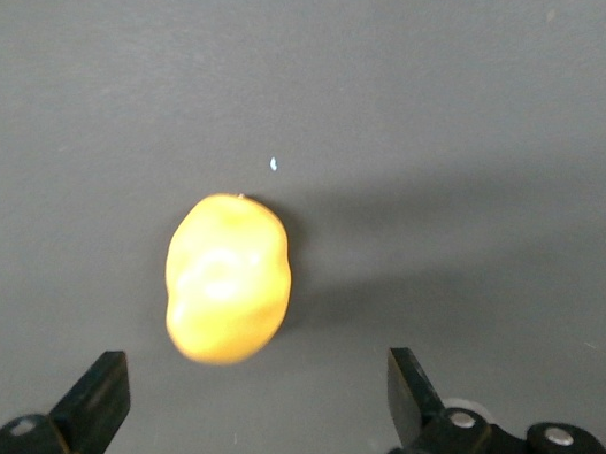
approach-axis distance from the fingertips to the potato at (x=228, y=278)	7.0 centimetres
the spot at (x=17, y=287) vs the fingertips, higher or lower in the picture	higher
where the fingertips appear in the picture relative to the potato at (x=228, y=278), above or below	below
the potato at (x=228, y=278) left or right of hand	left
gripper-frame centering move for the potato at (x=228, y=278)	2.1 centimetres to the left; 2.1 centimetres up
